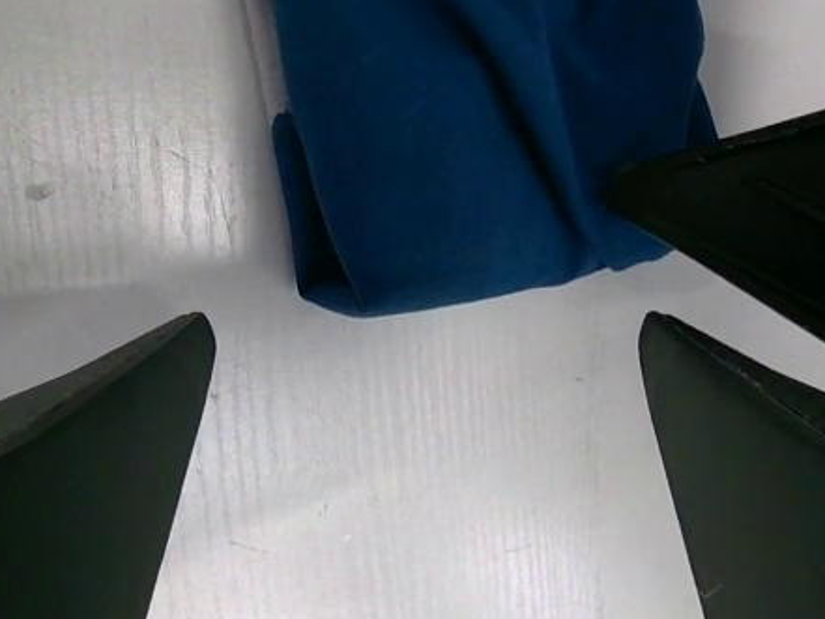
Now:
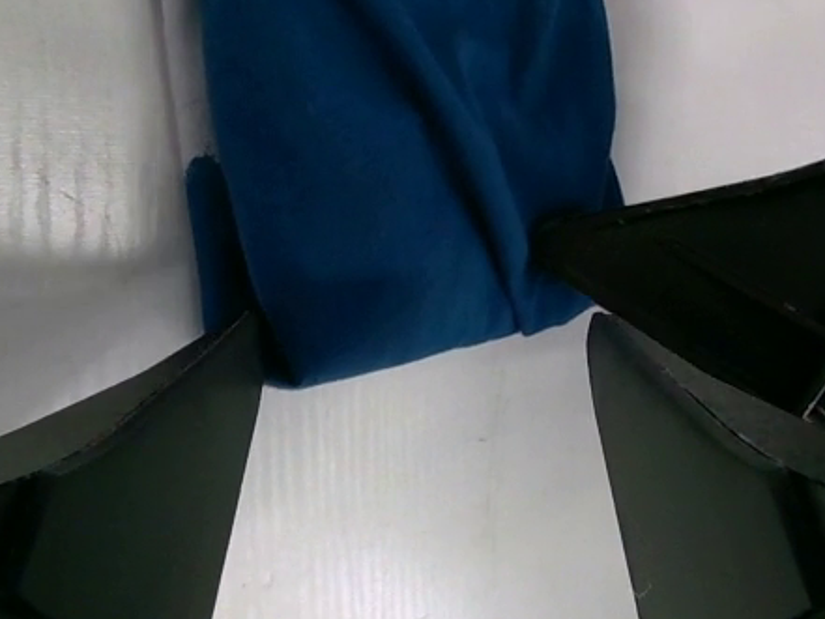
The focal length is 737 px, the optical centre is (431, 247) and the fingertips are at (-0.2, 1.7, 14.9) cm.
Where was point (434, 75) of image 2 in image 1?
[490, 19]
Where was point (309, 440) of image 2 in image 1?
[403, 371]
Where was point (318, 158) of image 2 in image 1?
[382, 104]
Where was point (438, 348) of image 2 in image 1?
[517, 286]
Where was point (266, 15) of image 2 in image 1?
out of view
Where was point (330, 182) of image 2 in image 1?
[394, 126]
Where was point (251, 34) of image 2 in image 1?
out of view
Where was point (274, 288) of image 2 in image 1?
[342, 227]
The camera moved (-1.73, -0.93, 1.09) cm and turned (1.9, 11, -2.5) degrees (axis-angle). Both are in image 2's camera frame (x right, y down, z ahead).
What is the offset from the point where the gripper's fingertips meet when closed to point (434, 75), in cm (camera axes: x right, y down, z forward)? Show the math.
Match in image 1: (490, 19)
Lens distortion: small
Corrected for the turn = (490, 19) rotated by (-1.9, -11, 2.5) degrees = (358, 45)
Disparity in x = 358 − 434 = -76 px
Pixels from centre = 358 − 431 = -73 px
Depth = (focal length × move right − pixels from centre × move ahead) / disparity = (737 × (-1.73) − (-73) × 1.09) / (-76) = (-1275.01 − (-79.57)) / (-76) = -1195.44 / (-76) = 15.7 cm
Right of the camera = (x − centre x) × depth / focal length = (434 − 431) × 15.7 / 737 = 0.1 cm
Down from the camera = (y − centre y) × depth / focal length = (75 − 247) × 15.7 / 737 = -3.7 cm
From the fingertips = (right, down, depth) − fingertips = (0.1, -3.7, 15.7) − (-0.2, 1.7, 14.9) = (0.3, -5.4, 0.8) cm
If I closed now, would that point be between the fingertips? no
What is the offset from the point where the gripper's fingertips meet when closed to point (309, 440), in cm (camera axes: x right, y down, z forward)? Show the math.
Match in image 1: (403, 371)
Lens distortion: small
Corrected for the turn = (403, 371) rotated by (-1.9, -11, 2.5) degrees = (252, 396)
Disparity in x = 252 − 309 = -57 px
Pixels from centre = 252 − 431 = -179 px
Depth = (focal length × move right − pixels from centre × move ahead) / disparity = (737 × (-1.73) − (-179) × 1.09) / (-57) = (-1275.01 − (-195.11)) / (-57) = -1079.9 / (-57) = 18.9 cm
Right of the camera = (x − centre x) × depth / focal length = (309 − 431) × 18.9 / 737 = -3.1 cm
Down from the camera = (y − centre y) × depth / focal length = (440 − 247) × 18.9 / 737 = 4.9 cm
From the fingertips = (right, down, depth) − fingertips = (-3.1, 4.9, 18.9) − (-0.2, 1.7, 14.9) = (-2.9, 3.2, 4.0) cm
If I closed now, would that point be between the fingertips? no
